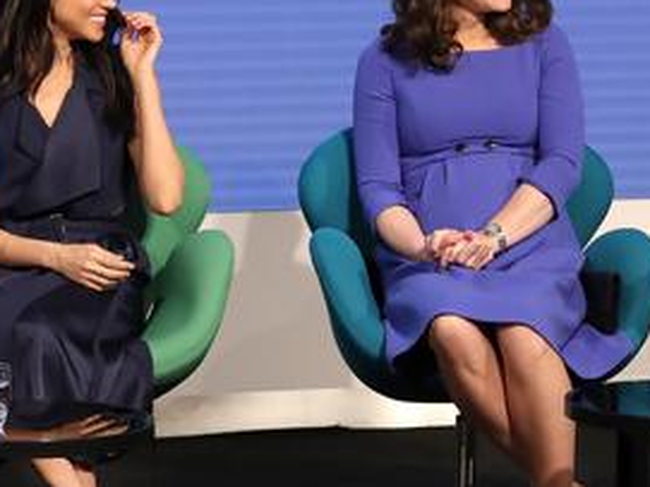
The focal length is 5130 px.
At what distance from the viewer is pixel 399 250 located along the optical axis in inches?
416

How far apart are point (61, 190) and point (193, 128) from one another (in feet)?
8.97

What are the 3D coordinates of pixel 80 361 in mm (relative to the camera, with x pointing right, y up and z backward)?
(-483, -232, -10124)

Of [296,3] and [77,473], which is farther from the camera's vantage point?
[296,3]

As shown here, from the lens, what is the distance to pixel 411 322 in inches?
407

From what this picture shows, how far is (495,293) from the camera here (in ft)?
33.6

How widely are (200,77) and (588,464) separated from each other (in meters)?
1.42

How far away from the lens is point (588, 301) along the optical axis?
35.7 feet

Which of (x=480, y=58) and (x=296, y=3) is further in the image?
(x=296, y=3)

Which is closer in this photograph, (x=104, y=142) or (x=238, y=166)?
(x=104, y=142)

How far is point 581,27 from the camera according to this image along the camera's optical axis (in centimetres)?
1374

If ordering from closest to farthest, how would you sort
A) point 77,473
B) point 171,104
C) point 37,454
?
1. point 37,454
2. point 77,473
3. point 171,104

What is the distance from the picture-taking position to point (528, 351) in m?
10.1

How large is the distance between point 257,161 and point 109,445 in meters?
5.08

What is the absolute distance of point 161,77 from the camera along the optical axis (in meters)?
13.2

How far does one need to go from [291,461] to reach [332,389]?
0.85 metres

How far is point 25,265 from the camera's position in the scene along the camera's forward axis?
10.4 metres

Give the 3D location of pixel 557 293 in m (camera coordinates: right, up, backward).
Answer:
(0.47, -0.10, -10.41)

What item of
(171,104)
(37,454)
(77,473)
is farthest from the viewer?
(171,104)

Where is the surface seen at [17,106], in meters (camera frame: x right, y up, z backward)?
(-0.63, 0.28, -10.54)

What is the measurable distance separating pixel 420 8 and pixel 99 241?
87 cm

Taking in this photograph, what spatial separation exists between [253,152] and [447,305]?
3.27m

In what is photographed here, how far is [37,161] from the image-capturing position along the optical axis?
10.5m
